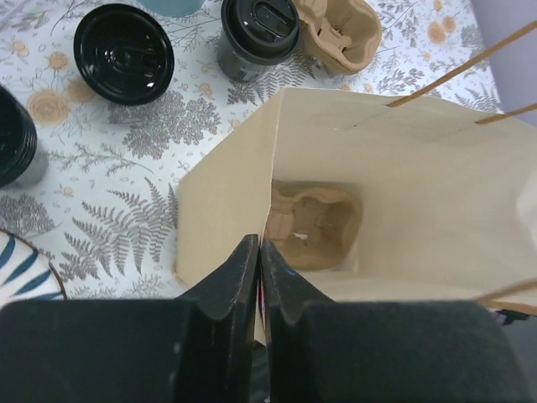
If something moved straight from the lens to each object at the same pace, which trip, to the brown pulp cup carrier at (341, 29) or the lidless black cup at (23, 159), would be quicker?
the lidless black cup
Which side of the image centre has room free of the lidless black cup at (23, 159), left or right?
right
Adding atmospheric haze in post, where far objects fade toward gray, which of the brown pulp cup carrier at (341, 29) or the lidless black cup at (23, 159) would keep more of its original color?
the lidless black cup
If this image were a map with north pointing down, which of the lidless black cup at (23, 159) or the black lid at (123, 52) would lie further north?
the lidless black cup
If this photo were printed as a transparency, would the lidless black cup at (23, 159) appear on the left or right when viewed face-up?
left
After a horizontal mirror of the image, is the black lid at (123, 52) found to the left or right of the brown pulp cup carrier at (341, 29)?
right
